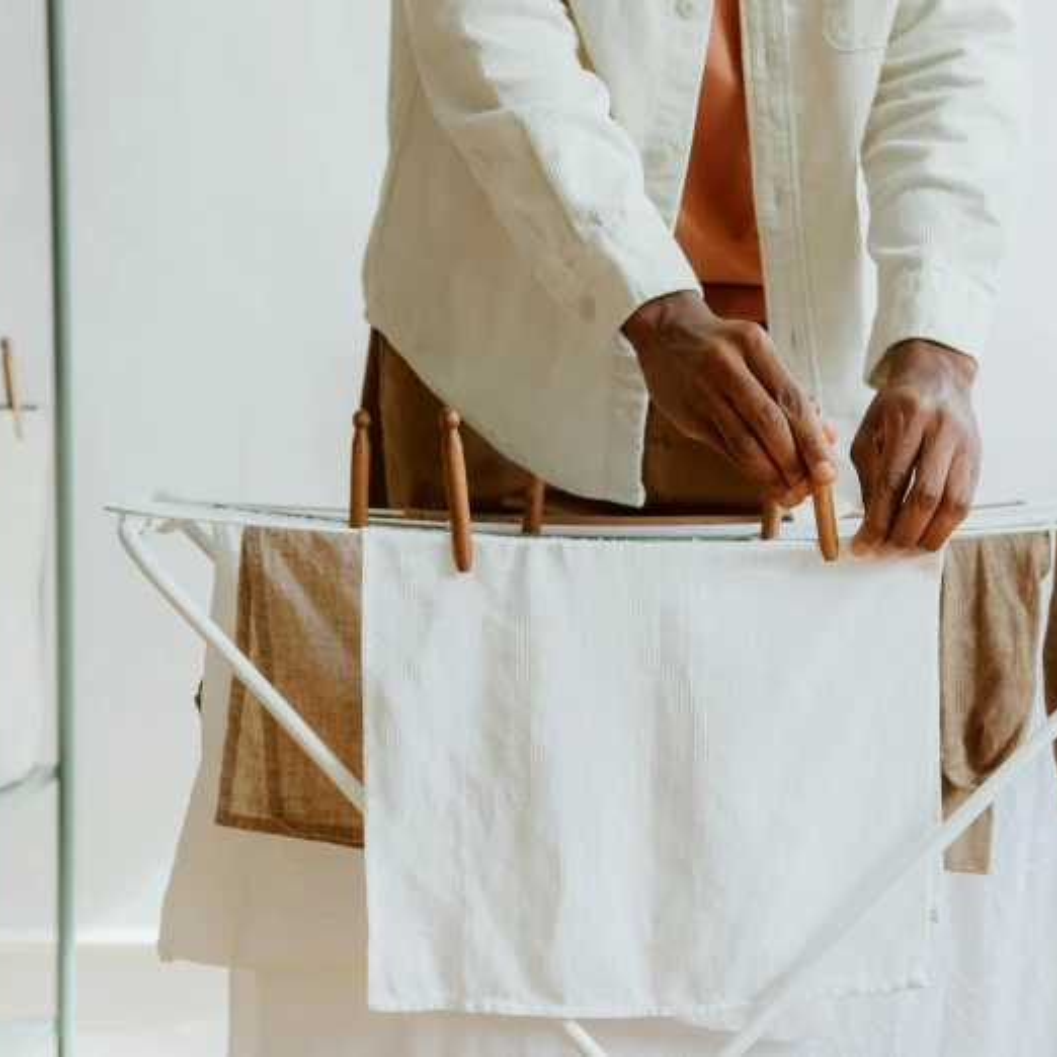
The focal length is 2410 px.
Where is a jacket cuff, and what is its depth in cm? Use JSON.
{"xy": [624, 276], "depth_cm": 166.5}
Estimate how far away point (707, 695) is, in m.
1.664
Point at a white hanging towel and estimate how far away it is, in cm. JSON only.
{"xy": [638, 772], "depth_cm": 166.3}
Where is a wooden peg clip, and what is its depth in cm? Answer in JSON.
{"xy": [456, 489], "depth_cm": 161.8}
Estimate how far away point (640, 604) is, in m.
1.655
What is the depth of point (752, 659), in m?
1.667
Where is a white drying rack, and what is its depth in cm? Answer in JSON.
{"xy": [918, 859], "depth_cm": 168.6}
